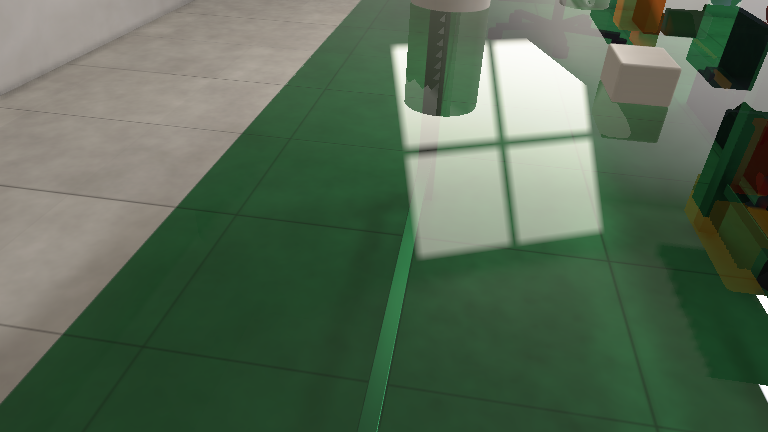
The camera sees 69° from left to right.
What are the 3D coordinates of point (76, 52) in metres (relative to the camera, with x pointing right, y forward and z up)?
(-1.417, 2.575, 0.753)

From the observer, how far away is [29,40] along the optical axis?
2.29 metres

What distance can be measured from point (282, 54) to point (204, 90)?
0.57 m

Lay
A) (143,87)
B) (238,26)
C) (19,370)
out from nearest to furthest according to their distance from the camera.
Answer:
(19,370), (143,87), (238,26)

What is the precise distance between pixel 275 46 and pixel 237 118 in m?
0.91

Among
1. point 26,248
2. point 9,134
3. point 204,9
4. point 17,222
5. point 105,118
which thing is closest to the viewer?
point 26,248

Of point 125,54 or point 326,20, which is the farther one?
point 326,20

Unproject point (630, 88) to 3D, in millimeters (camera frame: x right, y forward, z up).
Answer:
(170, 386, 88)

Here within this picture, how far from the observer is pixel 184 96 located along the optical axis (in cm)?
224.9

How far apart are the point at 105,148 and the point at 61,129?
0.24 meters

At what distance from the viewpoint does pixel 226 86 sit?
2.36 metres

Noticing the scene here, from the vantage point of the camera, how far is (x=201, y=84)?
2367 millimetres

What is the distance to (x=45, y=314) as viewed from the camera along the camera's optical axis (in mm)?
1200

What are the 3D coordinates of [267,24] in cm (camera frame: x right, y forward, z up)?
(-66.5, 319.2, 109.4)

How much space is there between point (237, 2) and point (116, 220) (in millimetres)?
2526

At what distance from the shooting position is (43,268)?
1.33 m

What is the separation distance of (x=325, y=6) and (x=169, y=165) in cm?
220.9

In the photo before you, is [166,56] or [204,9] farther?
[204,9]

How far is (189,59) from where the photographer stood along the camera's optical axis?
2.63 meters

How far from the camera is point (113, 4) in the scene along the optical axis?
2798 mm

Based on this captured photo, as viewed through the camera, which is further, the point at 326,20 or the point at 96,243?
the point at 326,20

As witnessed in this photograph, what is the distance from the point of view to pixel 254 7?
11.516 ft

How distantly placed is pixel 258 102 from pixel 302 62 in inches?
20.66
